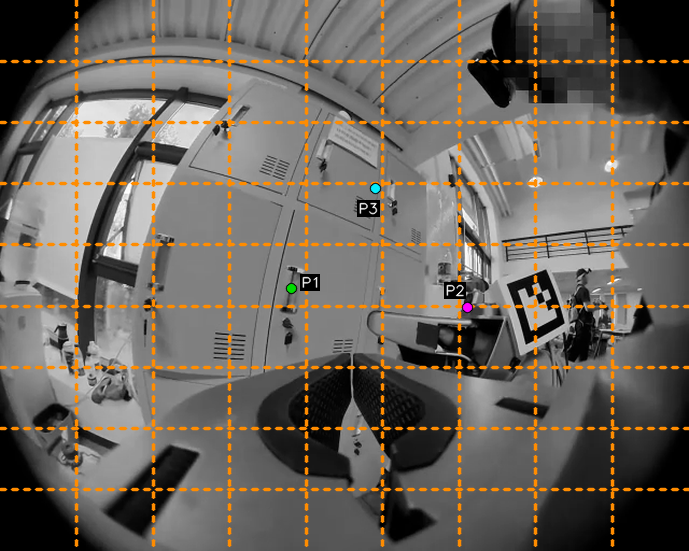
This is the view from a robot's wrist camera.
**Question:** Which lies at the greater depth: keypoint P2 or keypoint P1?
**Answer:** Keypoint P1

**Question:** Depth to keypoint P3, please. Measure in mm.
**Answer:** Approximately 545 millimetres

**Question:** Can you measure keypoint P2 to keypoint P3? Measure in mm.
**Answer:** Approximately 519 millimetres

